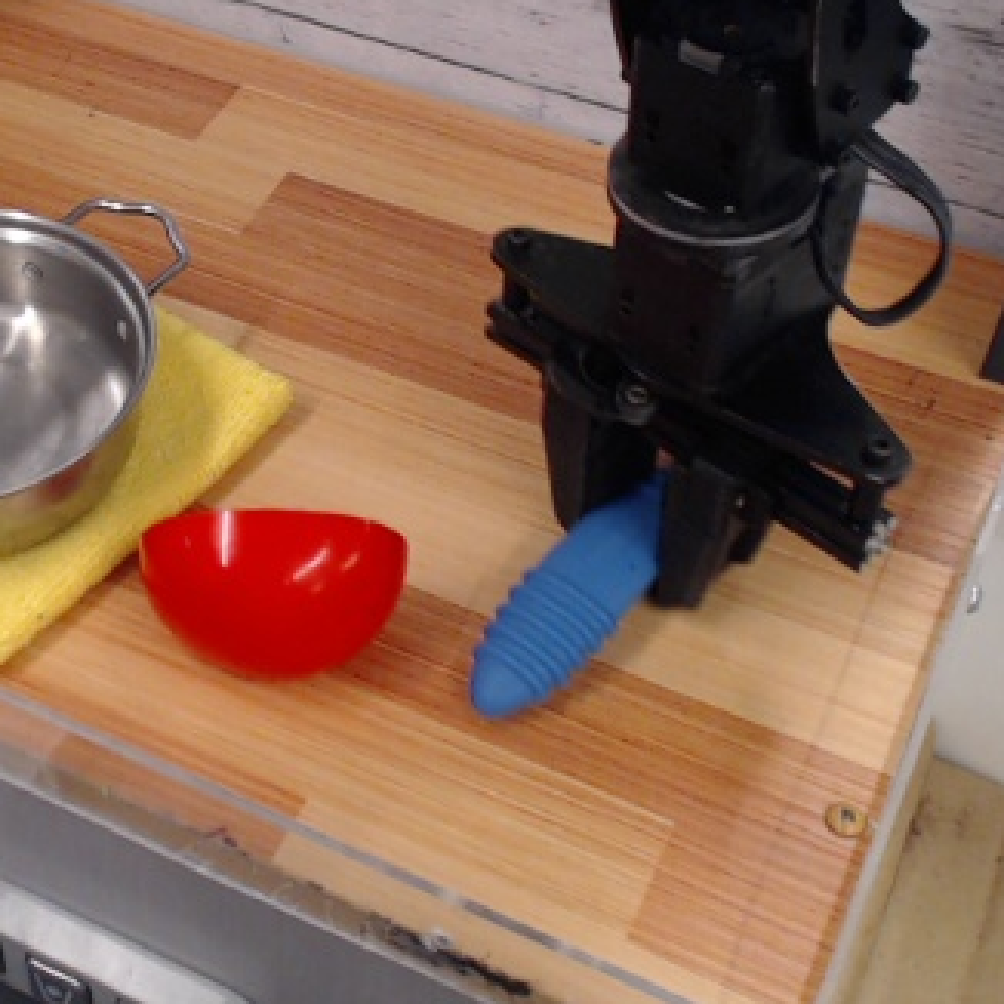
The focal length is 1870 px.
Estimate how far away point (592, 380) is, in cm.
40.8
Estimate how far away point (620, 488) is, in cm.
44.1
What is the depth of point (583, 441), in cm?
41.4
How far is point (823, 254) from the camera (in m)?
0.381
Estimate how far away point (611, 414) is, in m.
0.417
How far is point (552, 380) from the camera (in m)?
0.410
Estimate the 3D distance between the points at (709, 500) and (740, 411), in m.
0.024
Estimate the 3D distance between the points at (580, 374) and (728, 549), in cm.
4.8
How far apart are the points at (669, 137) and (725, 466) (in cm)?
7.6
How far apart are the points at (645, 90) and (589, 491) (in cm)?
11.7
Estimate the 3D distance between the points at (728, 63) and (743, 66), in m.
0.003
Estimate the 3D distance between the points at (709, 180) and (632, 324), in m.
0.047
